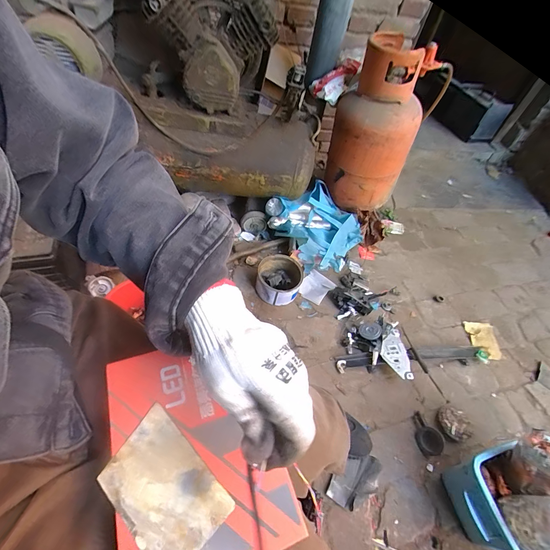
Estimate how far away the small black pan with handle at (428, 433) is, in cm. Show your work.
Edge pixels: (413, 416), (442, 452)
Real span ~ 12.4 cm
Span in the image = sqrt((442 - 413)**2 + (452 - 416)**2) = 46 px
Focal length ~ 300 px
Distance = focal length * real span / span in the image = 300 * 12.4 / 46 = 80.9 cm
